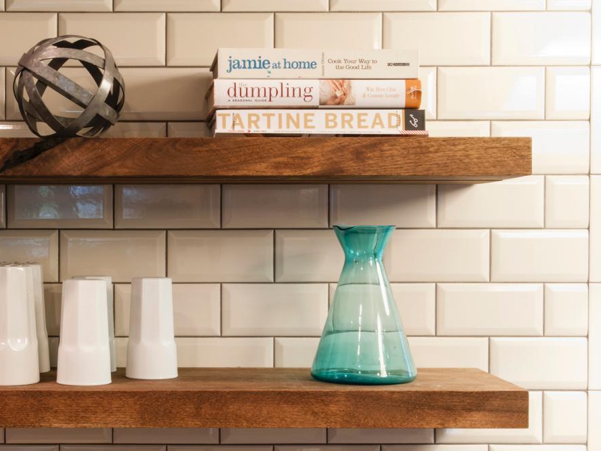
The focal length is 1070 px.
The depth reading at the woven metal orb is 1.28 m.
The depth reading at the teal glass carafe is 1.34 m.
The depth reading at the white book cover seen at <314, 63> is 1.32 m.
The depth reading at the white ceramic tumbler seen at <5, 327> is 1.32 m.
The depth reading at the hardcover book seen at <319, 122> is 1.31 m.
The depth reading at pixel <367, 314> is 1.34 m.
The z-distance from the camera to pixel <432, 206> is 1.47 m.
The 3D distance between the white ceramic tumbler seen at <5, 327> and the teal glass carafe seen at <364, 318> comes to 0.44 m.
